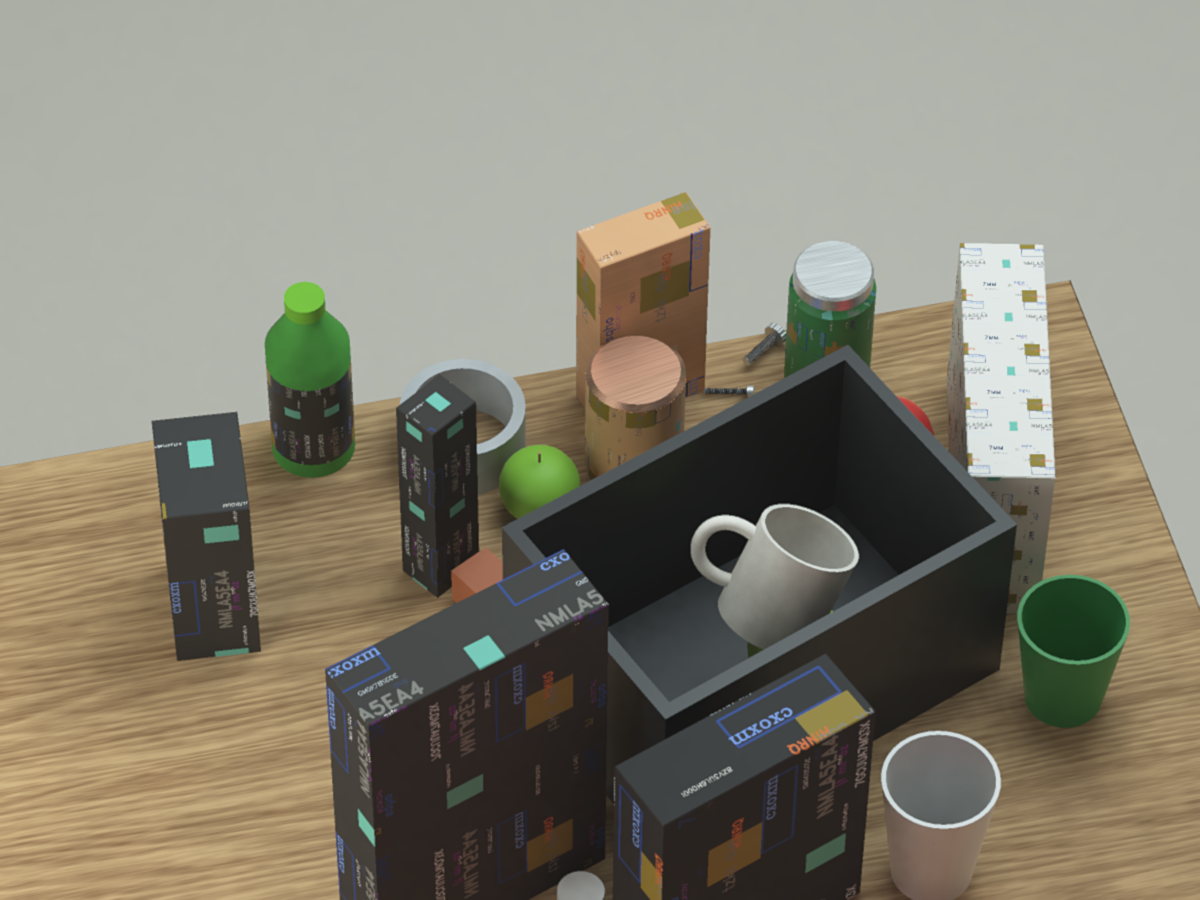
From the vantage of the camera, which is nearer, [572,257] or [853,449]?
[853,449]

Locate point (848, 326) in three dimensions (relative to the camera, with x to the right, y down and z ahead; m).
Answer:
(0.185, -0.092, 3.557)

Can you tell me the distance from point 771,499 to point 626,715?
0.920 ft

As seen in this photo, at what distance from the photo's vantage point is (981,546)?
333.7cm

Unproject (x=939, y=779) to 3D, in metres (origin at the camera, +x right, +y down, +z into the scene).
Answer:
(0.237, 0.230, 3.336)

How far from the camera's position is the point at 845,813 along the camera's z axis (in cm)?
325.9

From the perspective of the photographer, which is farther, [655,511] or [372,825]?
[655,511]

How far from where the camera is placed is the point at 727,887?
10.608 ft

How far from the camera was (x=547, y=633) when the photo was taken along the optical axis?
312.4 cm

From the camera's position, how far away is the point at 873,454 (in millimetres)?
3472

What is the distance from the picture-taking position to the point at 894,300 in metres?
4.587

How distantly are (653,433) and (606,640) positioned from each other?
0.373 meters

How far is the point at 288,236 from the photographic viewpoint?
4.634 m

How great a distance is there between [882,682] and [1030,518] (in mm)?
163

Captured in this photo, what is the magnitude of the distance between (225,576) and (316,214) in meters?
1.285

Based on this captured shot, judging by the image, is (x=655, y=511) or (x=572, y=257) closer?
(x=655, y=511)

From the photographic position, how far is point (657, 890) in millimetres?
3190
